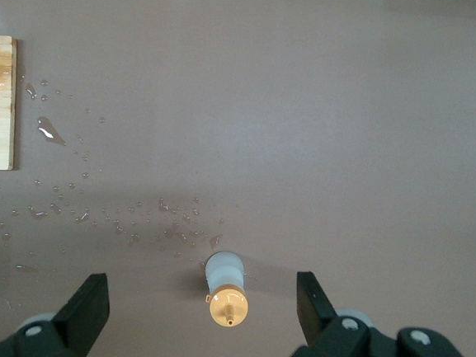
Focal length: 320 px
[request] With depth held fixed, what translation aligns the gripper with the sauce located at column 226, row 287? Reply in plain English.
[reply] Shift it 0.016m right and 0.152m down.
[request] Forward gap along the approach axis between gripper tips and the sauce located at column 226, row 287? Reply in plain English.
[reply] It's 0.270m.
